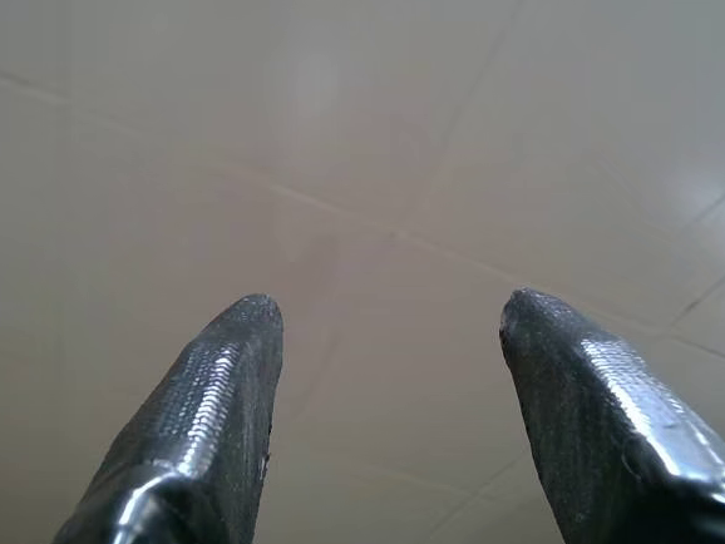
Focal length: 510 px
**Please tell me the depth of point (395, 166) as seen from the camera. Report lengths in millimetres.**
about 269 millimetres

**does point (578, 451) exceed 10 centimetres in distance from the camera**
no

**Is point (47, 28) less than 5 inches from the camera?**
no

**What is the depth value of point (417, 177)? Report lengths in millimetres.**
about 272 millimetres

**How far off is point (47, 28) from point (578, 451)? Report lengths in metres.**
about 0.28 metres

